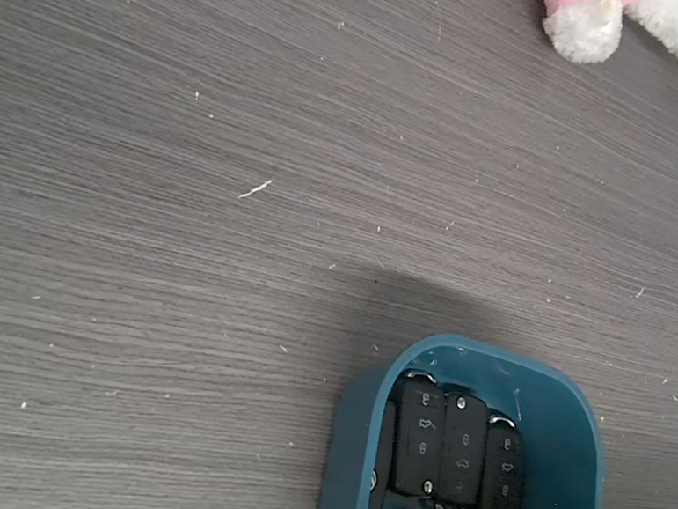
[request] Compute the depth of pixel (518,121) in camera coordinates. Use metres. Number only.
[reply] 0.470
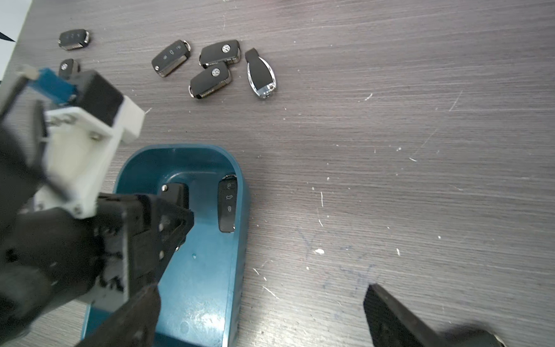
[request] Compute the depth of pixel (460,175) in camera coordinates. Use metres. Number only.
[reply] 0.235
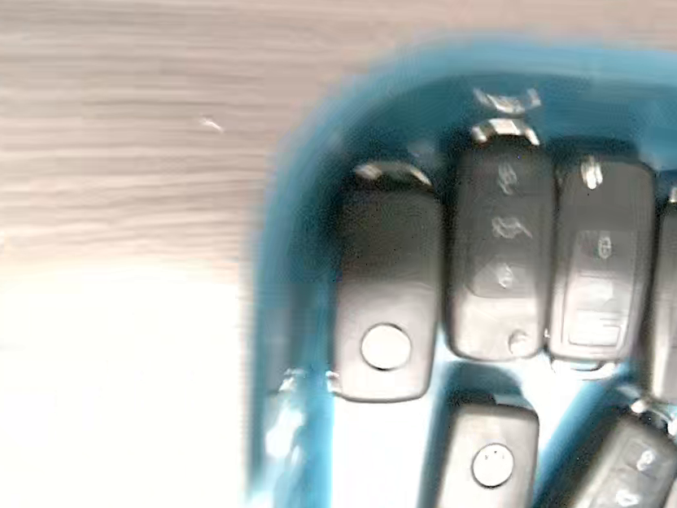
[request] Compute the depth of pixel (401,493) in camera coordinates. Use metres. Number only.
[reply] 0.183
